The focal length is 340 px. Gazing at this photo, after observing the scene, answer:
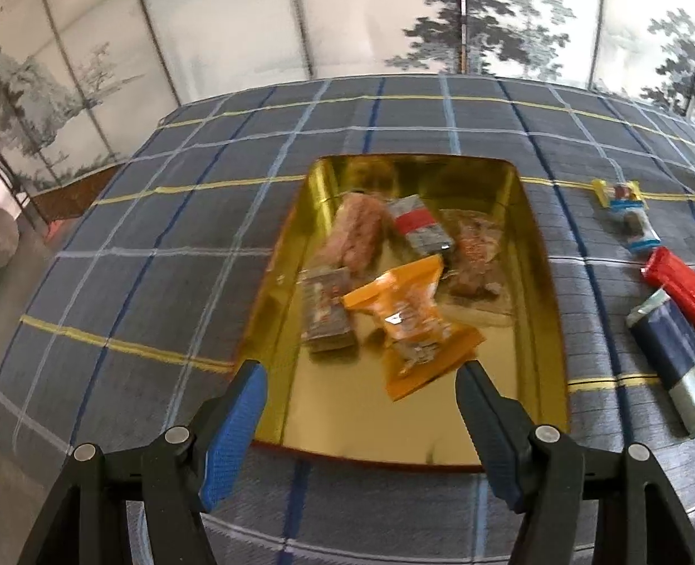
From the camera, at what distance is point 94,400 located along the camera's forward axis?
0.222 meters

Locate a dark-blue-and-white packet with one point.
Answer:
(678, 361)

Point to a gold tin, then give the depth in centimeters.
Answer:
(541,289), 19.3 centimeters

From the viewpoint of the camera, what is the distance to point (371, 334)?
23.1 cm

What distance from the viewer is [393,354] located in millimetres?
218

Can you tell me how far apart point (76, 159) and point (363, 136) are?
1.645 metres

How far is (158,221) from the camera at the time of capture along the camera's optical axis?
0.355 metres

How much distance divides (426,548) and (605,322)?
19.7cm

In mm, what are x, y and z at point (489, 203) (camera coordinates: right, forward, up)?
(129, 288, 72)

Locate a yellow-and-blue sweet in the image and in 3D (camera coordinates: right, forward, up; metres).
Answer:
[622, 203], at (0.274, 0.255, 0.079)

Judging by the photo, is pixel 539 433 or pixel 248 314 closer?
pixel 539 433

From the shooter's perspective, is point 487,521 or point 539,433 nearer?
point 539,433

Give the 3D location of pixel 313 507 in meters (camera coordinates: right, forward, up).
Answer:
(-0.020, 0.165, -0.129)

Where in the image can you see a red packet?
(689, 295)

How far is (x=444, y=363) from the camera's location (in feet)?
0.647

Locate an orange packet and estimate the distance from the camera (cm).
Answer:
[413,322], 19.7 cm

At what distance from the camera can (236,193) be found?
0.360 m

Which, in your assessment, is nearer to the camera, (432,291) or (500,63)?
(432,291)

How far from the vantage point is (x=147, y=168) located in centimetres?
45.5

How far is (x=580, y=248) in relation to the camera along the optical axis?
0.810 feet

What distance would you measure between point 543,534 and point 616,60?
1369 mm

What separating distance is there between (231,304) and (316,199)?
0.115 m
